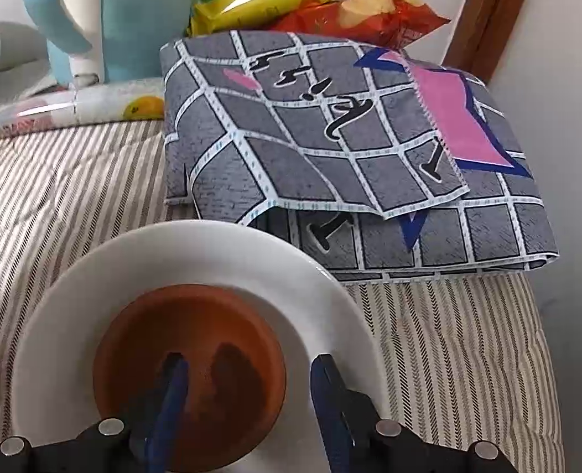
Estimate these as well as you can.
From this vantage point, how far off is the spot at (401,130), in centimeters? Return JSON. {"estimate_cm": 21.2}
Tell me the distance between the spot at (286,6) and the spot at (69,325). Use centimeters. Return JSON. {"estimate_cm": 30.0}
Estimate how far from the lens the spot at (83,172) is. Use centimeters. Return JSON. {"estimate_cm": 20.4}
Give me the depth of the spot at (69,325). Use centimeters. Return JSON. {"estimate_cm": 9.7}
